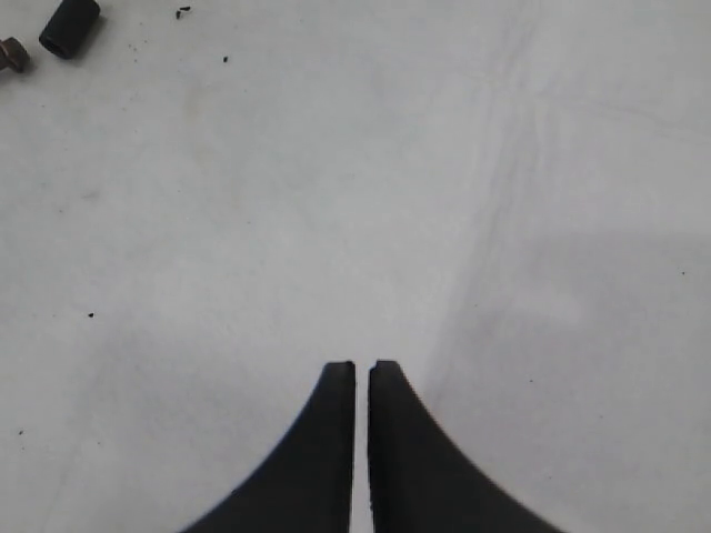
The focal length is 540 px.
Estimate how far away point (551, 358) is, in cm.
24.6
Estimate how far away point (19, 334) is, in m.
0.251
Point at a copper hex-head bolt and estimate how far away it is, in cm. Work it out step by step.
Location: (13, 54)
Opposite edges: (14, 39), (14, 71)
Size in the image = 71 - 39 = 32 px
Physical size ≈ 1.7 cm
Depth = focal length × physical size / size in the image = 540 × 1.7 / 32 = 28.7 cm
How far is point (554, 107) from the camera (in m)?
0.286
